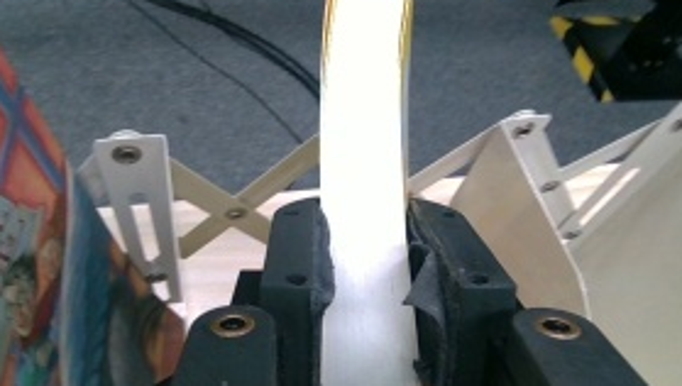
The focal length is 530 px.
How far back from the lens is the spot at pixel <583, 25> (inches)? Approximately 61.7 inches
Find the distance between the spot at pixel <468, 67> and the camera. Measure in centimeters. Approximately 142.6 centimeters
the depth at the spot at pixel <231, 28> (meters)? Approximately 1.390 meters
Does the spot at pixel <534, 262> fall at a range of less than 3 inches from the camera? No
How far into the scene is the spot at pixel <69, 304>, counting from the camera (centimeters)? Approximately 16.8 centimeters
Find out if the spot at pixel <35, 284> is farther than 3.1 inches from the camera Yes
